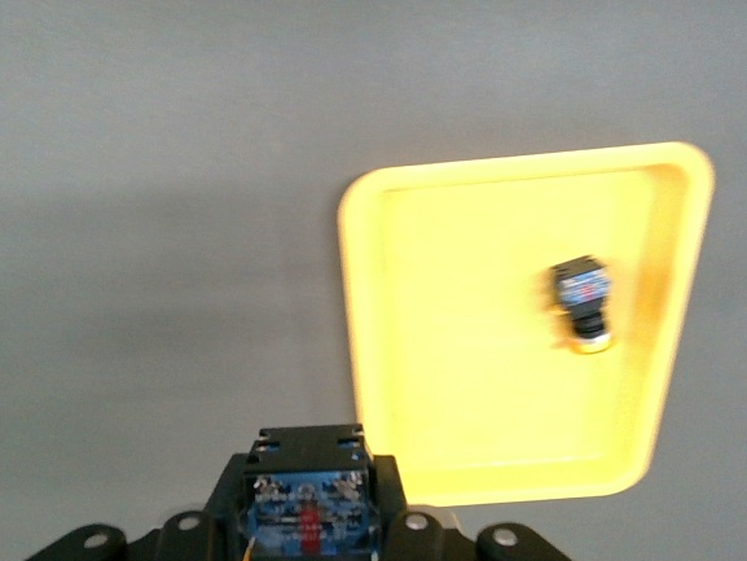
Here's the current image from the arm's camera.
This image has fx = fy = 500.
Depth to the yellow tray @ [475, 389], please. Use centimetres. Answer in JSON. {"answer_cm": 46.4}
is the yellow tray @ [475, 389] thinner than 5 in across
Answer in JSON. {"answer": false}
